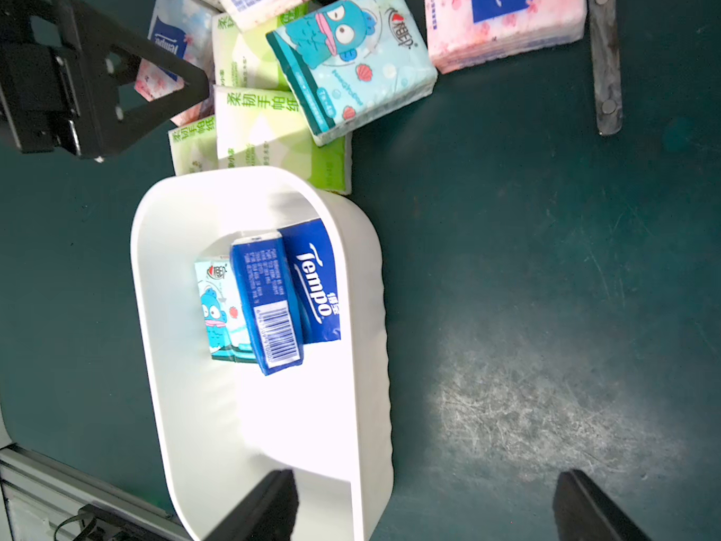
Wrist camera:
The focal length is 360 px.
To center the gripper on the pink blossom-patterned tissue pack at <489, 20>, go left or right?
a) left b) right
b
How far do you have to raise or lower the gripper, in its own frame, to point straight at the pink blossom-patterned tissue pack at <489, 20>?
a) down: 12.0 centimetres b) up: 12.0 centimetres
b
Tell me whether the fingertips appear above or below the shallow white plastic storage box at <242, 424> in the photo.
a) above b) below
b
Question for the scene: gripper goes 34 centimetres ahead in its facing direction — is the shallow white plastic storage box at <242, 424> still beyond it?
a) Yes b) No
b
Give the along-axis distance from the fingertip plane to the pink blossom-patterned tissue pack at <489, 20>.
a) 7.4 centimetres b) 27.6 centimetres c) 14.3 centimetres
c
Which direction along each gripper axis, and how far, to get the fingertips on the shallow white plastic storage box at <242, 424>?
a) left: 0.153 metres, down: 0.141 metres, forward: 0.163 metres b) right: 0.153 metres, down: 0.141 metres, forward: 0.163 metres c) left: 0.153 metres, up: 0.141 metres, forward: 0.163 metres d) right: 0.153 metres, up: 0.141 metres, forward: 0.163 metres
a
